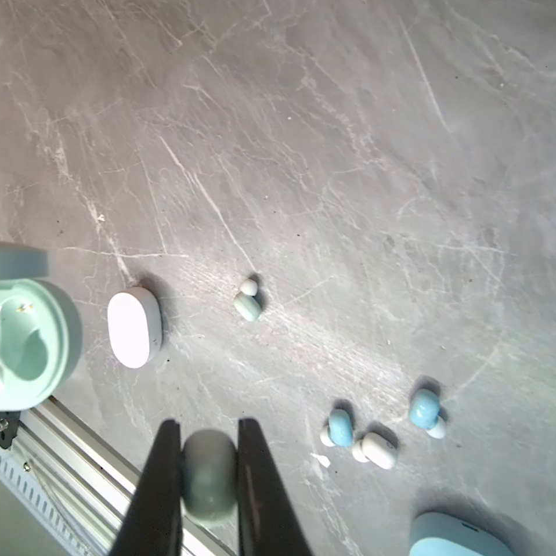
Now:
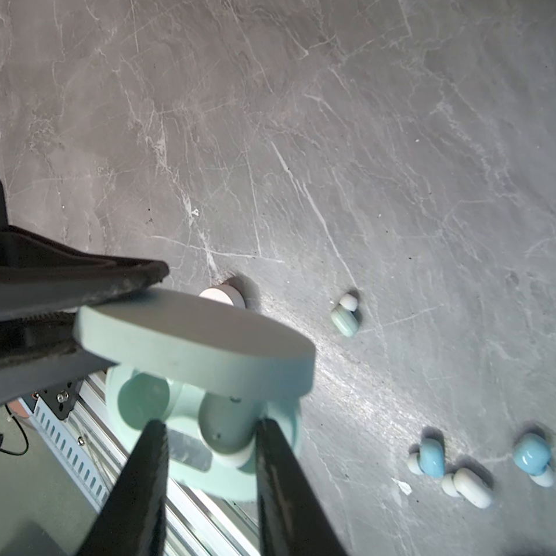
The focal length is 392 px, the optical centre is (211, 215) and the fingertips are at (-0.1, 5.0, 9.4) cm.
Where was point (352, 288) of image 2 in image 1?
[252, 272]
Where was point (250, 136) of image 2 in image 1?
[140, 134]
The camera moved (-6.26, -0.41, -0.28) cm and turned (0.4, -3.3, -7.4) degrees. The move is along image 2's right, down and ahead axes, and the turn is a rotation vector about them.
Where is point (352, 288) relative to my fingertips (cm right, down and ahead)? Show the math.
In image 1: (252, 272)
Lens distortion: small
Corrected for the turn = (252, 272) rotated by (-0.4, 3.3, 7.4) degrees = (267, 282)
Shift in x = 267 - 352 = -85 px
Pixels from centre = 267 - 211 = 56 px
Depth = (focal length * move right - pixels from centre * move ahead) / shift = (392 * (-6.26) - 56 * (-0.28)) / (-85) = (-2453.92 - (-15.68)) / (-85) = -2438.24 / (-85) = 28.7 cm
Right of the camera: about 10.4 cm
Down from the camera: about 5.0 cm
Offset = (right, down, depth) - fingertips = (10.4, 5.0, 28.7) - (-0.1, 5.0, 9.4) = (10.5, 0.0, 19.3) cm
If I closed now, would that point be between the fingertips? no
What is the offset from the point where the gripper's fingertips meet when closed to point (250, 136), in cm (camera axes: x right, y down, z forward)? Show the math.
In image 1: (140, 134)
Lens distortion: small
Corrected for the turn = (140, 134) rotated by (-0.4, 3.3, 7.4) degrees = (174, 131)
Shift in x = 174 - 250 = -76 px
Pixels from centre = 174 - 211 = -37 px
Depth = (focal length * move right - pixels from centre * move ahead) / shift = (392 * (-6.26) - (-37) * (-0.28)) / (-76) = (-2453.92 - 10.36) / (-76) = -2464.28 / (-76) = 32.4 cm
Right of the camera: about 3.3 cm
Down from the camera: about -6.1 cm
Offset = (right, down, depth) - fingertips = (3.3, -6.1, 32.4) - (-0.1, 5.0, 9.4) = (3.4, -11.1, 23.0) cm
If I closed now, would that point be between the fingertips? no
